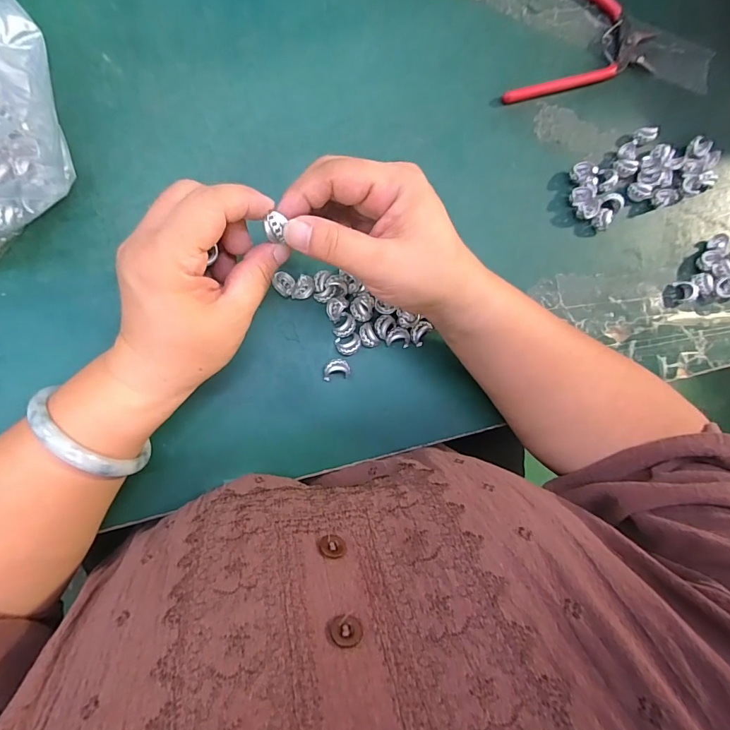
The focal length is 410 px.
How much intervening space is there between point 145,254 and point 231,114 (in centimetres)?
18.0

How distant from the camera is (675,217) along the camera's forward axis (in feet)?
1.208

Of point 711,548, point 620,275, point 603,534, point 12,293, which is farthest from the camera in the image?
point 620,275

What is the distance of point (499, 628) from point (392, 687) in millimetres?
48

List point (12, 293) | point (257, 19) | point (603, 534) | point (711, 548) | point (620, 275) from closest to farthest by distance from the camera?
1. point (711, 548)
2. point (603, 534)
3. point (12, 293)
4. point (257, 19)
5. point (620, 275)

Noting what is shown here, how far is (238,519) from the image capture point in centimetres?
21.0

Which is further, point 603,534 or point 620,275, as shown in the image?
point 620,275

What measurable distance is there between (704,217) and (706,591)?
1.056ft

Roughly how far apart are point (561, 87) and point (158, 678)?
45.8 centimetres

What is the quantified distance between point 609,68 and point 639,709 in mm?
432

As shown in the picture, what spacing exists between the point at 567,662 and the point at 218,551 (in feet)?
0.496

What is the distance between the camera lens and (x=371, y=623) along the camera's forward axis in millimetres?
171

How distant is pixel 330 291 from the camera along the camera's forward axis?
29.1 centimetres

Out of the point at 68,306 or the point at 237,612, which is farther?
the point at 68,306

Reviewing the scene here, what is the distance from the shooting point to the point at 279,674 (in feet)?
0.495

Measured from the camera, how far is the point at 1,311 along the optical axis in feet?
0.829

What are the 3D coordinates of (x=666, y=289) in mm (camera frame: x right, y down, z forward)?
(248, -62, 363)

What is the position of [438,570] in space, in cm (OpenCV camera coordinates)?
(3.1, 9.2, 18.5)

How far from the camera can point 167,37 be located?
290mm

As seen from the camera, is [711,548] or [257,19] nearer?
[711,548]

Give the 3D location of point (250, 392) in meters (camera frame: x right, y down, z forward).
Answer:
(-0.082, 0.020, 0.285)

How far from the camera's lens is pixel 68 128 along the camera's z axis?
0.268 metres

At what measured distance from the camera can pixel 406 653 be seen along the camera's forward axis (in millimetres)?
163
